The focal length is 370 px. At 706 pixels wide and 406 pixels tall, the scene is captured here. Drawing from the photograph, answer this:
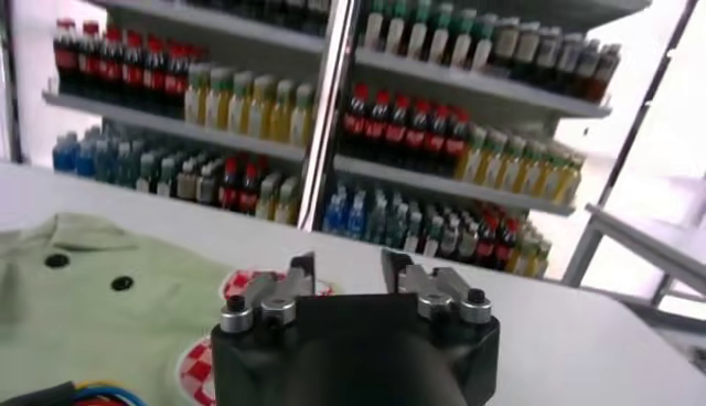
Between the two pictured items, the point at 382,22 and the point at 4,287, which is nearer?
the point at 4,287

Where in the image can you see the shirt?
(100,309)

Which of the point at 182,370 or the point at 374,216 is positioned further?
the point at 374,216

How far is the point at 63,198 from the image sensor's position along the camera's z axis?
0.41 m

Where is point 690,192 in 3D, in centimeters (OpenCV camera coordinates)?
(175.9, -7.8, 191.7)

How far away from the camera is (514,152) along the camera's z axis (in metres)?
1.26

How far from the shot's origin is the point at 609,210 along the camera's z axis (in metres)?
1.11

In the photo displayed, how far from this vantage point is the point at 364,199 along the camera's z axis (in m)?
1.40

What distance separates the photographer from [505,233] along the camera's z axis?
4.373ft

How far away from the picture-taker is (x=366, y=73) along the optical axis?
143.9 cm

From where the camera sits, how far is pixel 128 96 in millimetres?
1237

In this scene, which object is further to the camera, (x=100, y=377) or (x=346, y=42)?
(x=346, y=42)

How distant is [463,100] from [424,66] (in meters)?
0.40

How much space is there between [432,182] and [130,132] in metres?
1.21

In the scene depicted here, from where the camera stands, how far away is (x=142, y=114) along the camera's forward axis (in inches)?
47.11

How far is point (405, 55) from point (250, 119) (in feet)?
1.84

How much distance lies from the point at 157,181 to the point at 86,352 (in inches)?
48.97

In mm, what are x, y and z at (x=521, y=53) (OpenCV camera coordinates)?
(539, -505, 1194)
